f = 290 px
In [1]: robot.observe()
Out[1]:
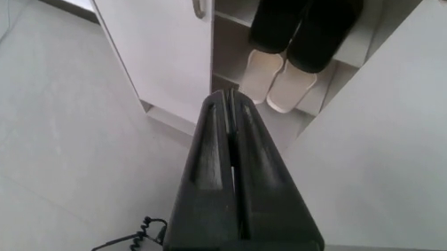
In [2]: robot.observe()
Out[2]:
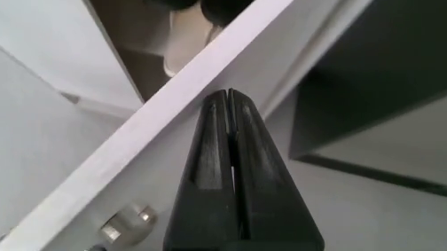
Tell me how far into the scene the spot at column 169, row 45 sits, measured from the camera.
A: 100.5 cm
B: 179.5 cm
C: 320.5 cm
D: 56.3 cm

D

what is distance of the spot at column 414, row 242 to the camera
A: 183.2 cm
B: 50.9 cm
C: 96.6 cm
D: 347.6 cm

C

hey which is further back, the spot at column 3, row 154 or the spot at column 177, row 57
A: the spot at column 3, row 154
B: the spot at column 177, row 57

A

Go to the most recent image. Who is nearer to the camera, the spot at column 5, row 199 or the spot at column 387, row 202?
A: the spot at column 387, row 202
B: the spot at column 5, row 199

B

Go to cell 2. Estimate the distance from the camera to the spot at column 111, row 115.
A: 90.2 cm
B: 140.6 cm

A

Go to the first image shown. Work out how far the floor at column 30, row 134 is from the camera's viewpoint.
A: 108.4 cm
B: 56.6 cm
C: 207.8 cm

A

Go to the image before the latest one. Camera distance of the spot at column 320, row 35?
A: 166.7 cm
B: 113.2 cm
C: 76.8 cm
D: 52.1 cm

D

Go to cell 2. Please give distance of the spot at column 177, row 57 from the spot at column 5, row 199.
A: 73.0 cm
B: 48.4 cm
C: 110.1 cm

A

